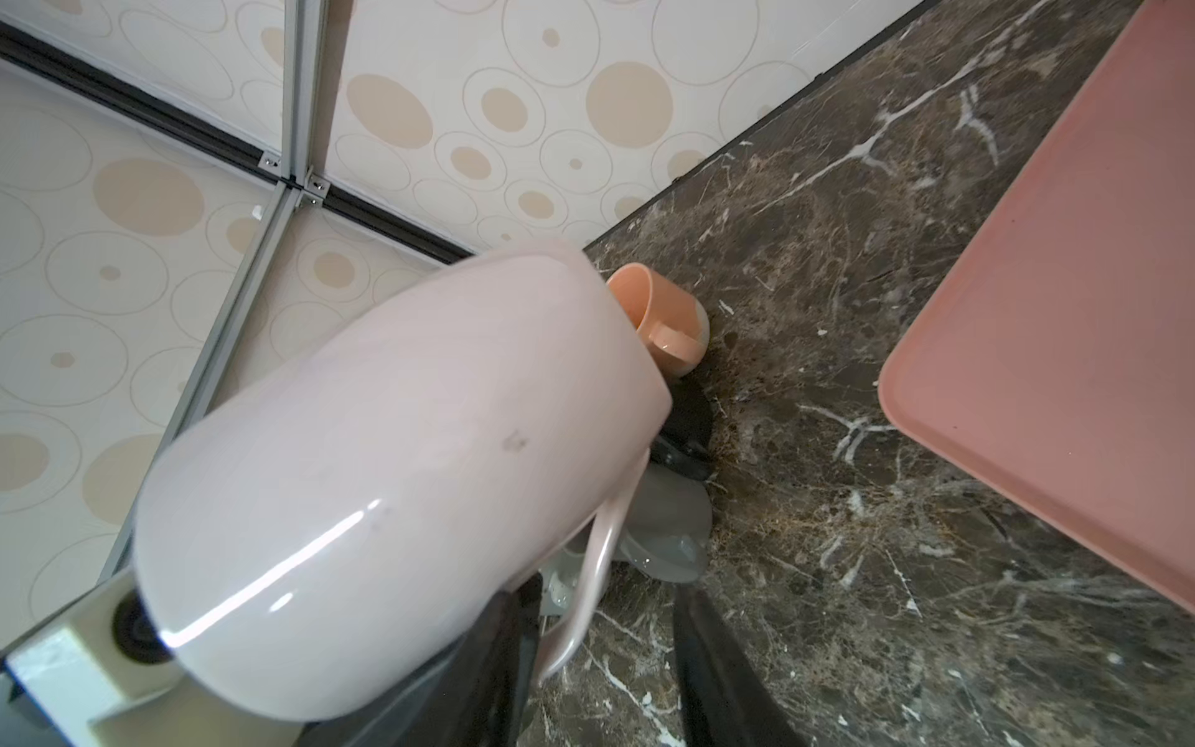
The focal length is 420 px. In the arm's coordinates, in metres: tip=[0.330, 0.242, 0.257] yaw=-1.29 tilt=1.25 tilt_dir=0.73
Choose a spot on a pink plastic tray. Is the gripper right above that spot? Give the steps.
Pink plastic tray: pixel (1039, 375)
Where the gripper would land: (959, 627)
Offset right in the image ~ 0.079 m
Offset up in the image ~ 0.106 m
Image right, in the arm's axes = (cos(yaw), sin(yaw)) = (cos(-1.29), sin(-1.29)) = (0.277, -0.961)
Image up, in the arm's axes = (-sin(yaw), cos(yaw)) = (0.961, 0.277)
Move = offset right * image right + offset up * image up = 0.079 * (0.277, -0.961) + 0.106 * (0.961, 0.277) = (0.124, -0.047) m
New position = tip + move = (0.330, 0.242) + (0.124, -0.047) = (0.454, 0.195) m
Length of the move = sqrt(0.124**2 + (-0.047)**2) = 0.133 m
Lined up (within 0.02 m)? 0.133 >= 0.02, so no
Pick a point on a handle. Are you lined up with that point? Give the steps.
Handle: pixel (666, 338)
Where the gripper would land: (959, 627)
Offset right in the image ~ -0.101 m
Offset up in the image ~ 0.196 m
Image right, in the arm's axes = (cos(yaw), sin(yaw)) = (cos(-1.29), sin(-1.29)) = (0.277, -0.961)
Image up, in the arm's axes = (-sin(yaw), cos(yaw)) = (0.961, 0.277)
Move = offset right * image right + offset up * image up = -0.101 * (0.277, -0.961) + 0.196 * (0.961, 0.277) = (0.160, 0.151) m
New position = tip + move = (0.330, 0.242) + (0.160, 0.151) = (0.490, 0.393) m
Length of the move = sqrt(0.160**2 + 0.151**2) = 0.220 m
Lined up (within 0.02 m)? 0.220 >= 0.02, so no
